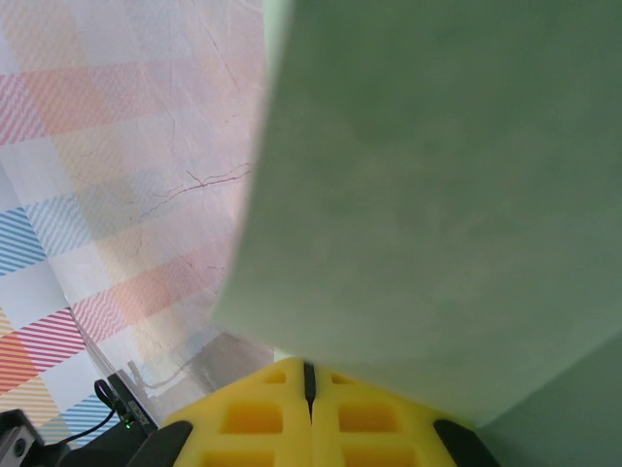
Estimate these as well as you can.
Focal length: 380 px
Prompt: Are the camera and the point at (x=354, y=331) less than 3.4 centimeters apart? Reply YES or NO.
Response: NO

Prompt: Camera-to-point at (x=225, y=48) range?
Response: 7.3 centimeters

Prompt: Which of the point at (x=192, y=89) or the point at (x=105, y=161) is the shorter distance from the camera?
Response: The point at (x=192, y=89)

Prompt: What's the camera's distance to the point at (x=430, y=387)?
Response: 6.5 centimeters

